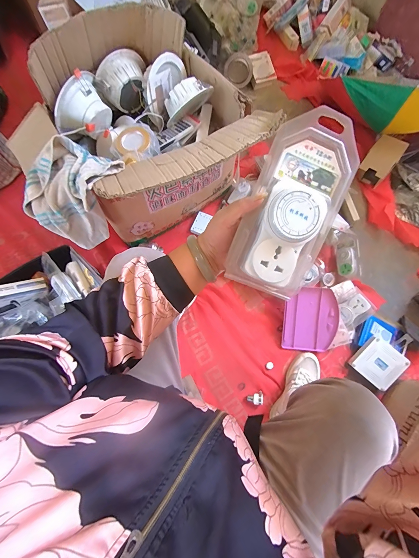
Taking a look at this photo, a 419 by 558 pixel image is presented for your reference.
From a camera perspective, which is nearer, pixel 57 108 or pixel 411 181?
pixel 57 108

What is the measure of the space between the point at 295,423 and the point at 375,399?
12.3 cm

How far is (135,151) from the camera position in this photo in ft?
2.188

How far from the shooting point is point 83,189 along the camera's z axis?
0.514 meters

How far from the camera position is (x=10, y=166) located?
3.246ft

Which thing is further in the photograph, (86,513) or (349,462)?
(349,462)

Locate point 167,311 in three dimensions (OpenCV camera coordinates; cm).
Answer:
(-5.7, 4.4, 33.7)

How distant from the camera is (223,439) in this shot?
0.914ft

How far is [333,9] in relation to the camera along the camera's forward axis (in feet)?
3.963

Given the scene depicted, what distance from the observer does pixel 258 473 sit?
27.5 centimetres

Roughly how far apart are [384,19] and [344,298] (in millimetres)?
1441

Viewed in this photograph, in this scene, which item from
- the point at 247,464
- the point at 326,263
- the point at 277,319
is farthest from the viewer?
the point at 326,263

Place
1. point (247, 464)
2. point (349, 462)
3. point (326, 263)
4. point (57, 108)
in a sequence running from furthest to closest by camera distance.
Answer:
point (326, 263), point (57, 108), point (349, 462), point (247, 464)

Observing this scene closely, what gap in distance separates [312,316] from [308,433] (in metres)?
0.503

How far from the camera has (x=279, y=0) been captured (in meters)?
1.276

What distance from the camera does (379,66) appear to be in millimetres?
1261

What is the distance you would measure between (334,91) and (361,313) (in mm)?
1048

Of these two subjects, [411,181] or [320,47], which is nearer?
[411,181]

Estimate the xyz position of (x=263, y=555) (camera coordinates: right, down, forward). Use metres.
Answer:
(0.044, 0.226, 0.203)

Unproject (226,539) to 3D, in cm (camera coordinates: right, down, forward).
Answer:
(1.3, 19.9, 19.0)

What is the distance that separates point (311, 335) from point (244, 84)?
117.7 cm

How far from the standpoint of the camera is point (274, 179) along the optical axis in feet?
0.970

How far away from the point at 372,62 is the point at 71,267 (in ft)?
5.483
